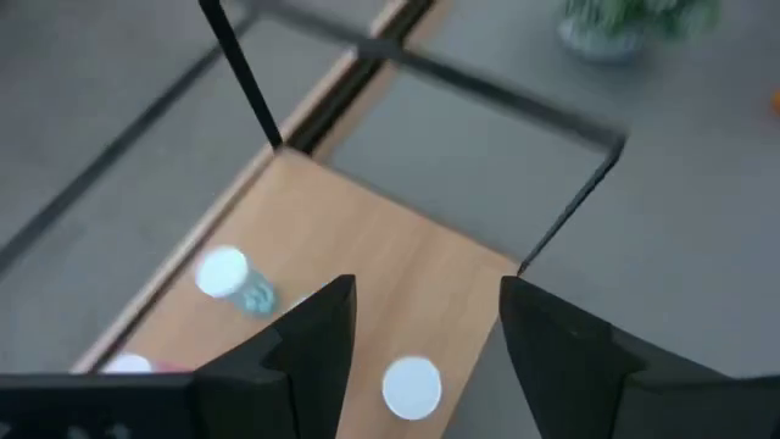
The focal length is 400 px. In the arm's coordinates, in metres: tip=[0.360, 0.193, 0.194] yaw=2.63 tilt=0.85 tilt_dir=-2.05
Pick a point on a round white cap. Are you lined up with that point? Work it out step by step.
Round white cap: at (412, 379)
Where the gripper would land if it went straight down: (422, 365)
Gap right in the picture: about -0.006 m
Gap up in the picture: about -0.007 m
Picture right, in the arm's axes = (cos(yaw), sin(yaw)) = (cos(2.63), sin(2.63)) = (-0.872, 0.490)
Picture up, in the arm's axes = (-sin(yaw), cos(yaw)) = (-0.490, -0.872)
Move = gap right * picture right + gap up * picture up = -0.006 * (-0.872, 0.490) + (-0.007) * (-0.490, -0.872) = (0.009, 0.003) m
New position = tip + move = (0.360, 0.193) + (0.009, 0.003) = (0.369, 0.196) m
Length of the move = sqrt(0.009^2 + 0.003^2) = 0.009 m
Lined up (within 0.02 m)? 0.009 < 0.02, so yes
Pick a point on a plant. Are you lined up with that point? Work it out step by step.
Plant: at (675, 17)
Where the gripper would land if it went straight down: (422, 365)
Gap right in the picture: about 0.200 m
Gap up in the picture: about 0.243 m
Picture right, in the arm's axes = (cos(yaw), sin(yaw)) = (cos(2.63), sin(2.63)) = (-0.872, 0.490)
Picture up, in the arm's axes = (-sin(yaw), cos(yaw)) = (-0.490, -0.872)
Move = gap right * picture right + gap up * picture up = 0.200 * (-0.872, 0.490) + 0.243 * (-0.490, -0.872) = (-0.293, -0.114) m
New position = tip + move = (0.360, 0.193) + (-0.293, -0.114) = (0.067, 0.079) m
Length of the move = sqrt((-0.293)^2 + (-0.114)^2) = 0.314 m
Lined up (within 0.02 m)? 0.314 >= 0.02, so no
